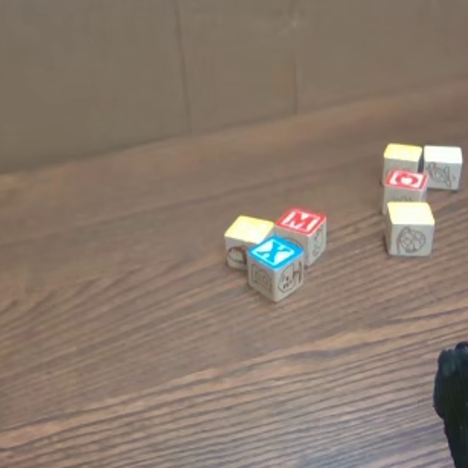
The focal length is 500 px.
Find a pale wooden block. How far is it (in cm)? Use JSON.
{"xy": [409, 221], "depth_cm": 36.2}
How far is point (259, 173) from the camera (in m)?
0.52
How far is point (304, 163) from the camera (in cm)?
52.6
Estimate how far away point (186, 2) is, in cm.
57.0
